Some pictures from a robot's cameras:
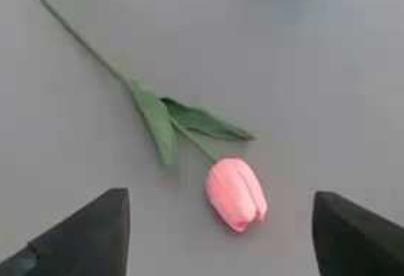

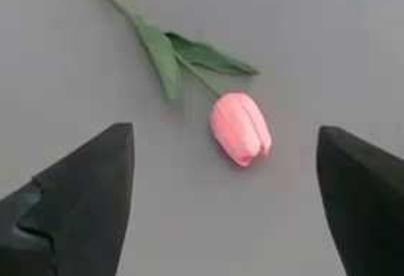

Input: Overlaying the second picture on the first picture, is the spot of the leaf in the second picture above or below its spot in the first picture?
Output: above
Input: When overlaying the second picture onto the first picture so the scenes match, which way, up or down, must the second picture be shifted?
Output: down
